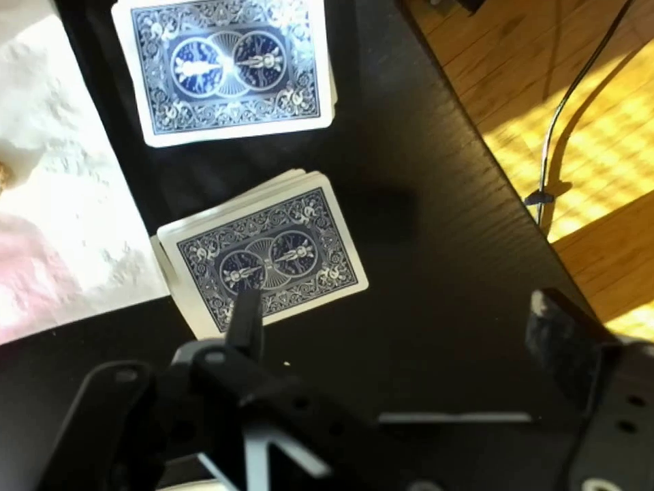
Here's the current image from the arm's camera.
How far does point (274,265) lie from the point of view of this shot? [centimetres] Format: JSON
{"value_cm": 25.9}
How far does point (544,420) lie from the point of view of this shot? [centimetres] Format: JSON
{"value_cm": 28.7}
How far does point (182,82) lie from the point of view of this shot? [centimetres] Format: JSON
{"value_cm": 22.8}
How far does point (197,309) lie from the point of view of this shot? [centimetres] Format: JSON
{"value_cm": 26.7}
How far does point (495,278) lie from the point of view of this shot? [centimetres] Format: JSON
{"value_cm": 26.3}
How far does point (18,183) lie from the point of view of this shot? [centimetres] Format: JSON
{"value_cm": 24.6}
